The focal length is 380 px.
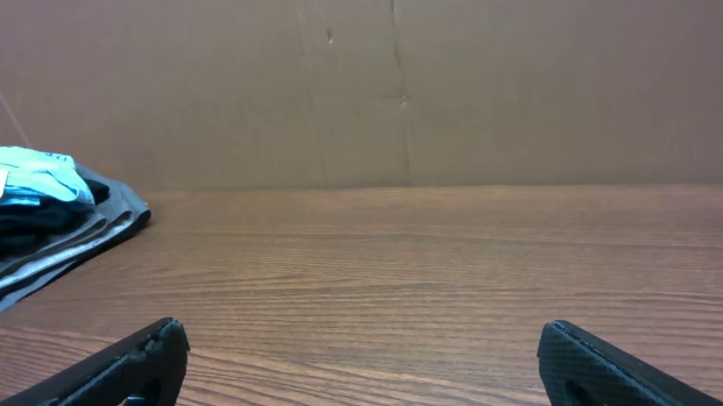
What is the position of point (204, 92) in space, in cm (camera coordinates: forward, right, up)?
(66.2, -27.6, 19.5)

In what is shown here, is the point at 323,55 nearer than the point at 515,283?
No

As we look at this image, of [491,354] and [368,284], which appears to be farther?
[368,284]

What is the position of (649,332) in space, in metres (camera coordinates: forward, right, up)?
(0.311, 0.240, -0.108)

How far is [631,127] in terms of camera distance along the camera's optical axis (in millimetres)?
538

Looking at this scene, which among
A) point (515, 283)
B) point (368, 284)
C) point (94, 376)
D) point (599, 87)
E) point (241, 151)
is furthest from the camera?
point (241, 151)

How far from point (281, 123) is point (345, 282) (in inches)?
13.57

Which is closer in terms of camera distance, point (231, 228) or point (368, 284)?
point (368, 284)

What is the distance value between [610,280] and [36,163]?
751 mm

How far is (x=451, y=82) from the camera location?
56.7 centimetres

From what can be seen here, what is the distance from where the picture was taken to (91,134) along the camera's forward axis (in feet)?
2.49

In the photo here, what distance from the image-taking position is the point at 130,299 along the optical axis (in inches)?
17.49

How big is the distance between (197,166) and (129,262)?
25.8 cm

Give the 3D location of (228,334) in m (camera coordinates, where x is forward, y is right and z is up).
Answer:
(0.371, -0.130, -0.129)

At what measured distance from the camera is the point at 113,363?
6.9 cm

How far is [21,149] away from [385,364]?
0.64m

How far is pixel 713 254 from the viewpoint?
15.40 inches

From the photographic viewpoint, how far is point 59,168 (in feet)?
1.80

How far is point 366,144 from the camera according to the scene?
2.097ft

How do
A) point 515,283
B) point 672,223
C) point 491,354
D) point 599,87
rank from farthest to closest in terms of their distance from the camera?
point 599,87 > point 672,223 > point 515,283 > point 491,354

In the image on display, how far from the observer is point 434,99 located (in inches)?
22.95

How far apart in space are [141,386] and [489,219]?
1.598 ft

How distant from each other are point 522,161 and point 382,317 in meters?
0.37
